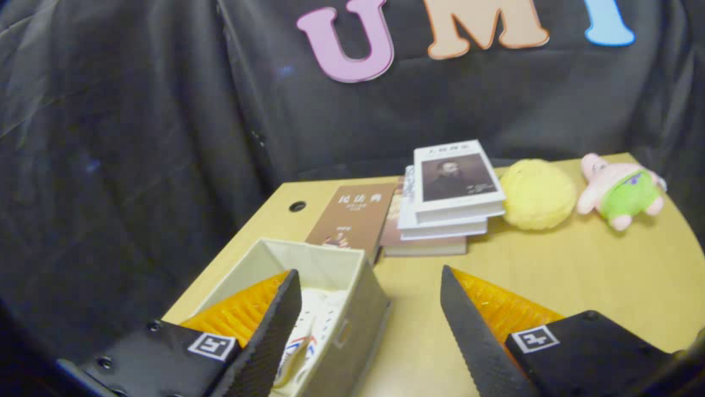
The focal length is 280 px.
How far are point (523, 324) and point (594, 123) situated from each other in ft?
2.858

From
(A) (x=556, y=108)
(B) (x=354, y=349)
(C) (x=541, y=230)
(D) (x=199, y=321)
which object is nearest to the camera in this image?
(D) (x=199, y=321)

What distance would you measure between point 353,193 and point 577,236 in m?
0.566

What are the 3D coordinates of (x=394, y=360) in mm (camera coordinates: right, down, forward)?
(58, 293, 364)

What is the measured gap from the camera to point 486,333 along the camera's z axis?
8.4cm

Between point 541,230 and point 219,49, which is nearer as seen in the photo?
point 541,230

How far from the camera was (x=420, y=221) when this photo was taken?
0.515 meters

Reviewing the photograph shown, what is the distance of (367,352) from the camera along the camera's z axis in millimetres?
371

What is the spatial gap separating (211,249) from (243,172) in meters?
0.359

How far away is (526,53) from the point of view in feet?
1.864

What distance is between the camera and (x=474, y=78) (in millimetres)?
692

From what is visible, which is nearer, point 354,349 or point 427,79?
point 354,349

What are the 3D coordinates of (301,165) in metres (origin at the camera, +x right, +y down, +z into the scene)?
(-0.218, -0.158, 1.164)

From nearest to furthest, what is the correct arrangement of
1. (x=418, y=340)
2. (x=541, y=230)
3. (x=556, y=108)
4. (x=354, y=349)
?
(x=354, y=349)
(x=418, y=340)
(x=541, y=230)
(x=556, y=108)

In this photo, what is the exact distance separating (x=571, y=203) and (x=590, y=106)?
0.442m

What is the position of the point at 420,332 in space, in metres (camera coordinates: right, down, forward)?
(0.104, 0.253, 0.397)

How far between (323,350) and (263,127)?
97.7 centimetres

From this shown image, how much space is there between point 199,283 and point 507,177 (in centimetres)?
83.2

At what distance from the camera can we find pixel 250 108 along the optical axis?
39.41 inches

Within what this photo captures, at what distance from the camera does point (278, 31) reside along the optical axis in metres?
0.828

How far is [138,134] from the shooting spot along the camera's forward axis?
0.669 m

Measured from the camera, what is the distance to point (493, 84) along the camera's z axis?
67.8 centimetres

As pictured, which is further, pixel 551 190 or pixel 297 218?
pixel 297 218
